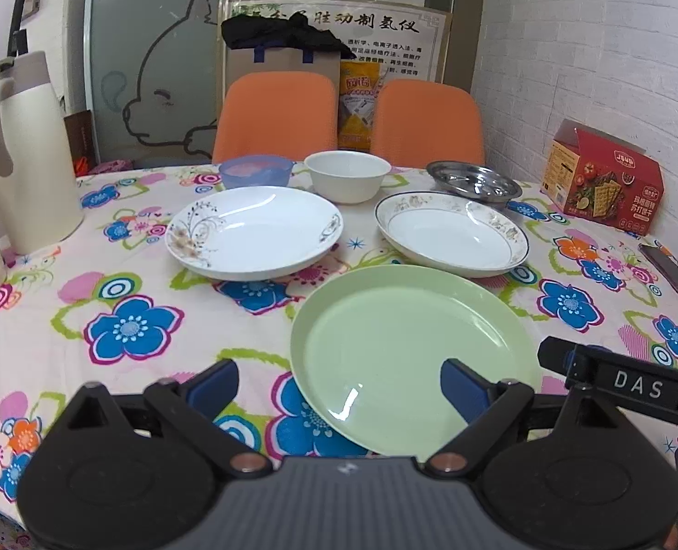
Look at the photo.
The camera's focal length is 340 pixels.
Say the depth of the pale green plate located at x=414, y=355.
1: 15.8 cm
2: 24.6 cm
2
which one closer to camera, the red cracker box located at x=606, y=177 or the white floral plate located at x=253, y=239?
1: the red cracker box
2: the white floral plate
2
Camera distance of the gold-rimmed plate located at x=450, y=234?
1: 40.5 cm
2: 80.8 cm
1
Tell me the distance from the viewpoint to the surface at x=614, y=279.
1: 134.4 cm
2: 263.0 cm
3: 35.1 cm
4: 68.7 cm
3
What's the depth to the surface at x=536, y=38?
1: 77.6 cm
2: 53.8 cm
1
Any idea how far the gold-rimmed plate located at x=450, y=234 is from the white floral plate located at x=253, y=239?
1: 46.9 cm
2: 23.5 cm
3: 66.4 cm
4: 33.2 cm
2
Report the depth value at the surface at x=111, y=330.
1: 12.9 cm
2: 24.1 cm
2
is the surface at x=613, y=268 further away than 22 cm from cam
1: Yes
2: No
1
